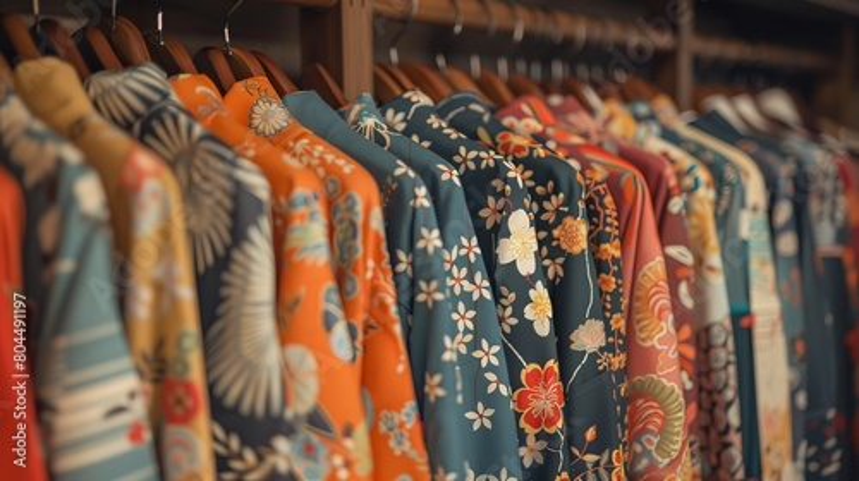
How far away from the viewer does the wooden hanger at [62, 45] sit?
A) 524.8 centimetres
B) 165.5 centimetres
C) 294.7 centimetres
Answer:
B) 165.5 centimetres
